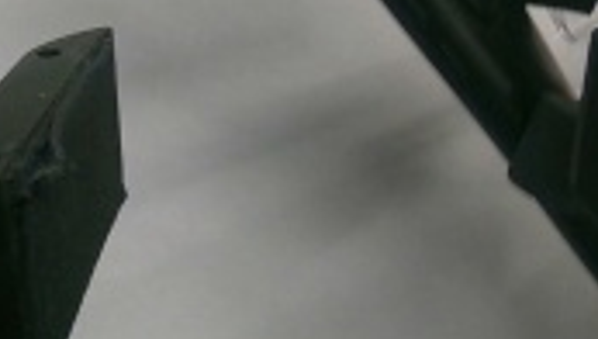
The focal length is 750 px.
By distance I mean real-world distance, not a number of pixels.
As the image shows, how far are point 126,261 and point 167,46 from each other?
0.07m

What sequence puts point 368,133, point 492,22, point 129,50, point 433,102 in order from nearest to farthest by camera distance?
point 492,22
point 129,50
point 368,133
point 433,102

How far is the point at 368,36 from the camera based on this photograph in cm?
27.6

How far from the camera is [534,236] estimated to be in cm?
30.4

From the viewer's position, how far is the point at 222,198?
223 mm

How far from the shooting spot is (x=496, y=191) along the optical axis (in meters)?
0.30

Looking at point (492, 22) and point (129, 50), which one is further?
point (129, 50)

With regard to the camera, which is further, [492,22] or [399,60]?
[399,60]

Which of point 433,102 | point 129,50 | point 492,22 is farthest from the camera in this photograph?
point 433,102

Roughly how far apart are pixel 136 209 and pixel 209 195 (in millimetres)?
23

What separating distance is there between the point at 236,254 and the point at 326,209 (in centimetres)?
3.8

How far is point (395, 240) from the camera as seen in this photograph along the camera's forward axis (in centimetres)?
26.0

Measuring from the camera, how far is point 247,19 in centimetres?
24.4

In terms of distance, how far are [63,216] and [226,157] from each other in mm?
146

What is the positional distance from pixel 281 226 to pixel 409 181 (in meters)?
0.06

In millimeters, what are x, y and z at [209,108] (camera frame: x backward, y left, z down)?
(-227, 27, -19)

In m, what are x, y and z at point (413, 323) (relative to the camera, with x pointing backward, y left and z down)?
(-0.256, -0.037, 0.050)

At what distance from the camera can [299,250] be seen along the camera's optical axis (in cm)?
23.5

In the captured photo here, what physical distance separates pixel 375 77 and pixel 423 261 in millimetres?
67

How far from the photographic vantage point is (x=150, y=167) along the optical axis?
8.33 inches

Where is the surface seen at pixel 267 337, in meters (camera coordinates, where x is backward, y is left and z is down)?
(-0.222, 0.009, 0.047)

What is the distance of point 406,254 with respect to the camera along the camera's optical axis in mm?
262

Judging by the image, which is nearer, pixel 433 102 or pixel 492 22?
pixel 492 22
